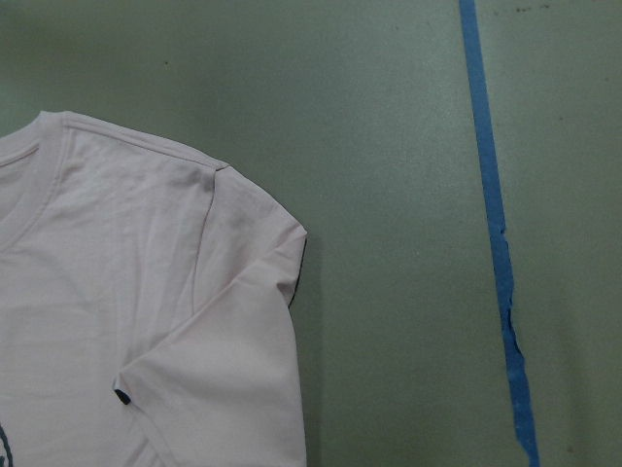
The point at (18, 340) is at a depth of 12in.
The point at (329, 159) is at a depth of 12in.
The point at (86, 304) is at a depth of 12in.
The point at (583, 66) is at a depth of 11in.
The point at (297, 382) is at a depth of 10in.
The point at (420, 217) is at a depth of 11in.
